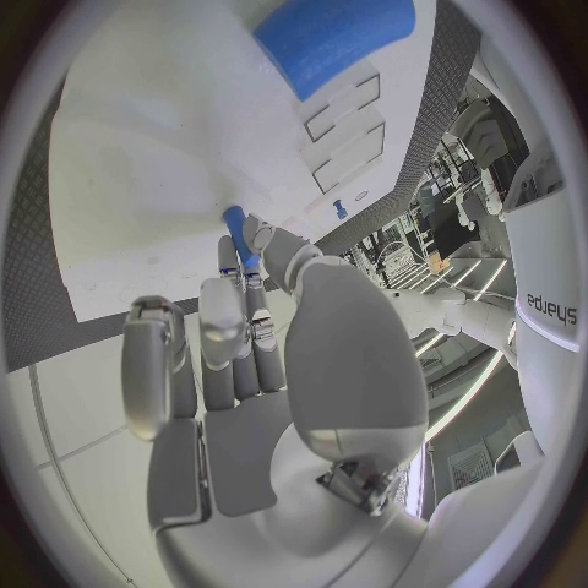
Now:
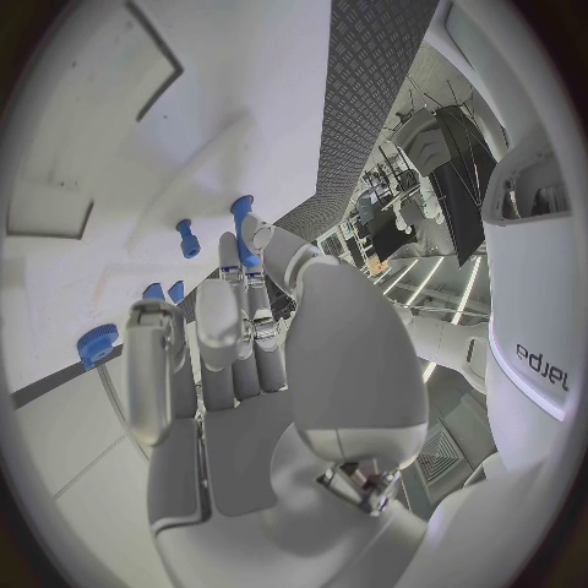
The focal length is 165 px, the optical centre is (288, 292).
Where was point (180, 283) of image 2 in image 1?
[307, 241]
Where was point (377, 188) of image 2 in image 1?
[439, 178]
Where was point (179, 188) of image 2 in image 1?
[345, 181]
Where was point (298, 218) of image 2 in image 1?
[378, 206]
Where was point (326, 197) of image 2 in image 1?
[399, 192]
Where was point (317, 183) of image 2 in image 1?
[396, 182]
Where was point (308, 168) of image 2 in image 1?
[393, 174]
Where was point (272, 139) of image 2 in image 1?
[383, 162]
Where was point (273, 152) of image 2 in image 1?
[381, 168]
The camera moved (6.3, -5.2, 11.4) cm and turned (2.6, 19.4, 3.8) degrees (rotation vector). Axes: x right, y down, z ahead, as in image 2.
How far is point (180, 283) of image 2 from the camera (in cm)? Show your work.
Same point in image 1: (307, 241)
Lens distortion: too large to triangulate
Estimated depth ~ 17.8 cm
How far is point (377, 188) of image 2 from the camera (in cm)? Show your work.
Same point in image 1: (439, 178)
Lens distortion: too large to triangulate
Estimated depth ~ 206.6 cm
